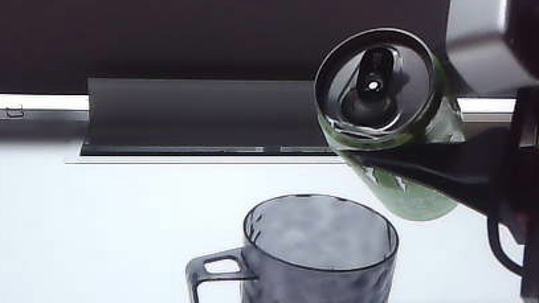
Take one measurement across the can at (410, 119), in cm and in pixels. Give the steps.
Actual size: about 5.5 cm
Edge pixels: (339, 155), (455, 97)
Apparent size = sqrt((455 - 339)^2 + (155 - 97)^2) = 130 px
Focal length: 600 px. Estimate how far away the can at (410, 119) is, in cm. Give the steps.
Depth = focal length * actual size / apparent size = 600 * 5.5 / 130 = 25.4 cm
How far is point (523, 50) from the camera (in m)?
0.17
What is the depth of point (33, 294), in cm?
39.9
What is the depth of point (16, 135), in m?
0.65
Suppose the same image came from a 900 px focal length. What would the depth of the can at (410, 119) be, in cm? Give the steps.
Depth = focal length * actual size / apparent size = 900 * 5.5 / 130 = 38.1 cm
